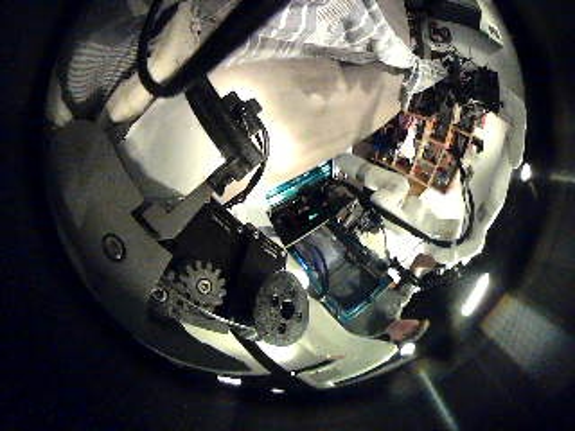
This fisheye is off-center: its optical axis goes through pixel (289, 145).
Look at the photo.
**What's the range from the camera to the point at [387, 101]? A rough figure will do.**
21in

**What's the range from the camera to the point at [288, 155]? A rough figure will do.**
14in

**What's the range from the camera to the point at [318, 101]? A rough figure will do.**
13in

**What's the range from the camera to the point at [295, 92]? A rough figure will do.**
12in

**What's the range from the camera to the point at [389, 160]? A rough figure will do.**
90in

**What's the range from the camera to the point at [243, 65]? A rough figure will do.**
9in

